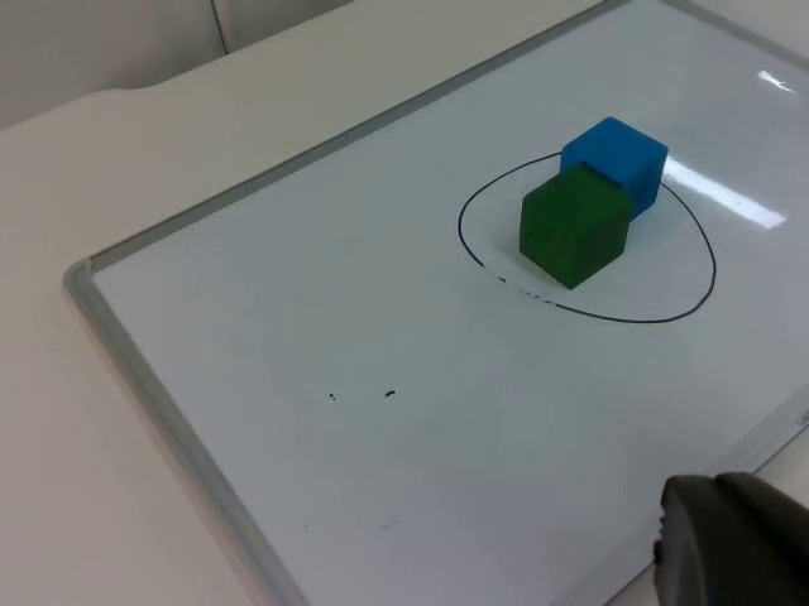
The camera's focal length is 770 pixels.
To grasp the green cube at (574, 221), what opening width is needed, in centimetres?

~7.3 centimetres

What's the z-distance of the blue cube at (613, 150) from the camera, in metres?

~0.506 metres

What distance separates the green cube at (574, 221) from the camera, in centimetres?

~47.1 centimetres

